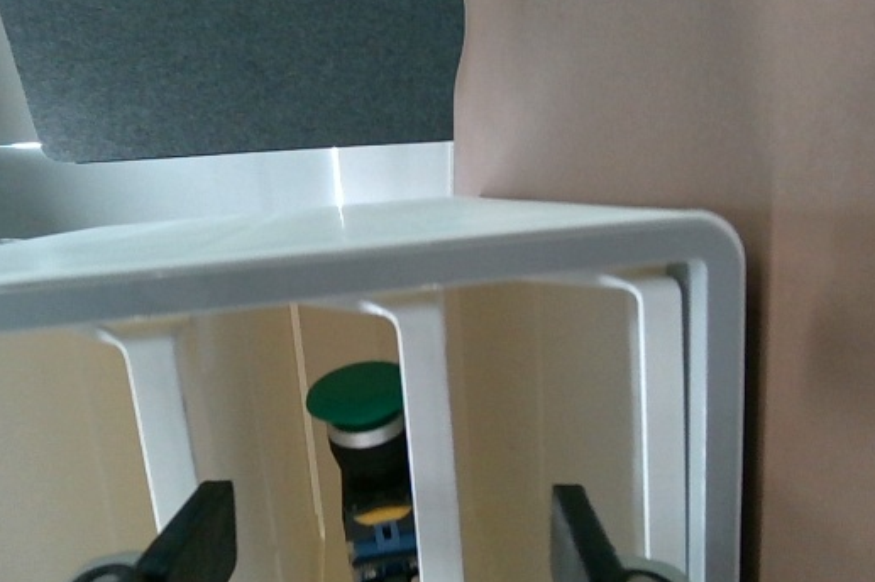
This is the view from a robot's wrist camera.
I need to center on the green-capped button. Shift left or right? left
What is the depth gap between the gripper fingertips and the green-capped button, along the approach direction only? Measure in cm. Just the number. 6.3
To point my fingers straight at the green-capped button, up or down in my image? up
